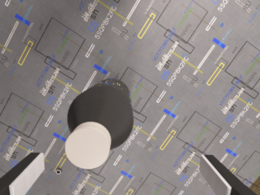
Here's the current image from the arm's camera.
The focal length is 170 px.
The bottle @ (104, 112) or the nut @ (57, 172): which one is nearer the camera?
bottle
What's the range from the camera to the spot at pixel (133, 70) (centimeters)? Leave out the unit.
30.2
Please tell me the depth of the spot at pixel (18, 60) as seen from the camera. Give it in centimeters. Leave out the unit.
29.4
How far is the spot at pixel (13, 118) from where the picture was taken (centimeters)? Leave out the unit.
31.3
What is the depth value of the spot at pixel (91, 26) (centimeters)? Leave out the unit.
28.7
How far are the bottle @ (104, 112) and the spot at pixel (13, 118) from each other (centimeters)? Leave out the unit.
26.3
